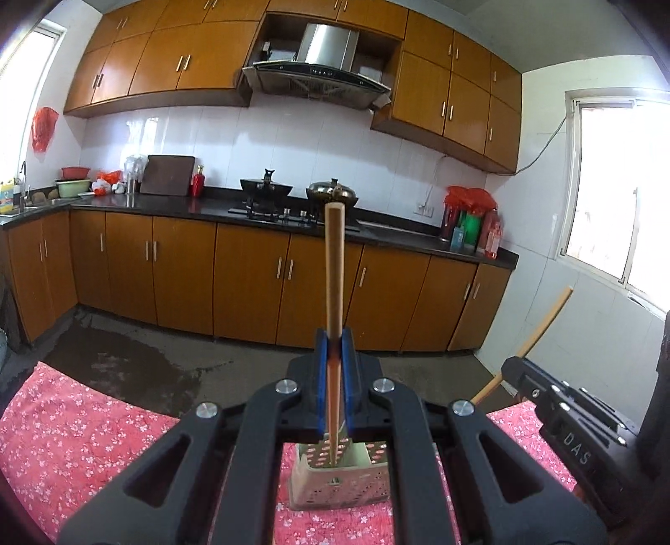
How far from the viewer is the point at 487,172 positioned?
1867mm

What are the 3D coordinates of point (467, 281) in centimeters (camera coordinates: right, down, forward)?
(86.3, 4.8, 150.6)

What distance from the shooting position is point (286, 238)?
1247 millimetres

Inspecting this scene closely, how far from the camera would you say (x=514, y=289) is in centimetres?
152.0

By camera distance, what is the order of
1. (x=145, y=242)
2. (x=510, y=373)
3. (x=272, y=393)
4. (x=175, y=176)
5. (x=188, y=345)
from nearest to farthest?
1. (x=272, y=393)
2. (x=510, y=373)
3. (x=145, y=242)
4. (x=188, y=345)
5. (x=175, y=176)

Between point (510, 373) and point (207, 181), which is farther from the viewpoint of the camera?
point (207, 181)

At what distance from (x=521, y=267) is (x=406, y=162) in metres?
1.150

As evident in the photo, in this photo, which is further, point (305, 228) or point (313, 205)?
point (313, 205)

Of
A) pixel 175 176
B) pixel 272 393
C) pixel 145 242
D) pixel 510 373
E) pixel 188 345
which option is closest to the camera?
pixel 272 393

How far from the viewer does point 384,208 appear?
1.855m

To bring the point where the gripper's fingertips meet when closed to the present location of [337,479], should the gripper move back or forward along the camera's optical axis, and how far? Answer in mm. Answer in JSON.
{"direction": "forward", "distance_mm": 41}

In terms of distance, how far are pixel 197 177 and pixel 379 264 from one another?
1327 millimetres

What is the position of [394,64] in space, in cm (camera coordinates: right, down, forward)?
(40.0, -137.0, 123.7)

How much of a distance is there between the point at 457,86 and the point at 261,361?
217.1cm

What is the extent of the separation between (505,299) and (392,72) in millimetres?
1780

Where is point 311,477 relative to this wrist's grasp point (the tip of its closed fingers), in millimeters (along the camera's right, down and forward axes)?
(-18, 134, 33)

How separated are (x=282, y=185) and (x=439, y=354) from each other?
1.593 metres

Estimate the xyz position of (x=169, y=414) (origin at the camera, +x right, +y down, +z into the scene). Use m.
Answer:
(-0.719, 0.616, 0.833)

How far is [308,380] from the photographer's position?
8.2cm

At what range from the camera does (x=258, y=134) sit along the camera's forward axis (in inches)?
60.78

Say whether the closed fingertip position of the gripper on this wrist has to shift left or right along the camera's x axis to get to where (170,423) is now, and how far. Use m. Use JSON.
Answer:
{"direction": "left", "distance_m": 0.238}

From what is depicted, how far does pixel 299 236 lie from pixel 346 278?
1.116 ft

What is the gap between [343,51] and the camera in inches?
45.46

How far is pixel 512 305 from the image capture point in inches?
59.73

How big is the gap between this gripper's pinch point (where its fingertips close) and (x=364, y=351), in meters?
1.536

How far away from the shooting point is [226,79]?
1.066 meters
